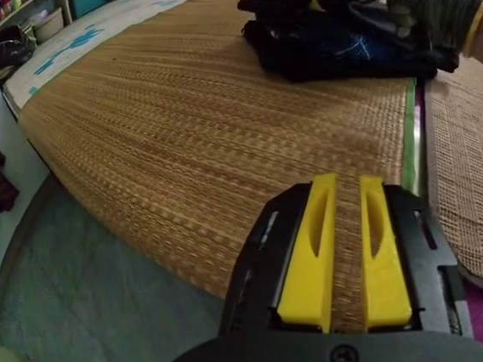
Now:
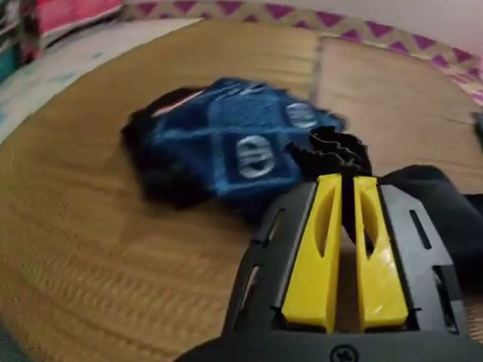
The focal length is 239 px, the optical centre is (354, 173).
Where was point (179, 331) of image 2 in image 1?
[294, 165]
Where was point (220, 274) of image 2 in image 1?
[340, 131]
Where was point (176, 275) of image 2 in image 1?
[298, 126]
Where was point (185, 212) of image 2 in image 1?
[310, 88]
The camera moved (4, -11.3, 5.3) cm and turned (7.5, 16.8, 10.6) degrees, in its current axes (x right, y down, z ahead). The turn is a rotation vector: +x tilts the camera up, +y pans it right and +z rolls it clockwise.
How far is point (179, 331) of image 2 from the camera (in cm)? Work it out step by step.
In image 1: (294, 165)
Lens distortion: too large to triangulate
Depth ≈ 16.3 cm
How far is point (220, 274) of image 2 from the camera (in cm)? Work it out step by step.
In image 1: (340, 131)
Lens distortion: too large to triangulate
Depth ≈ 22.4 cm
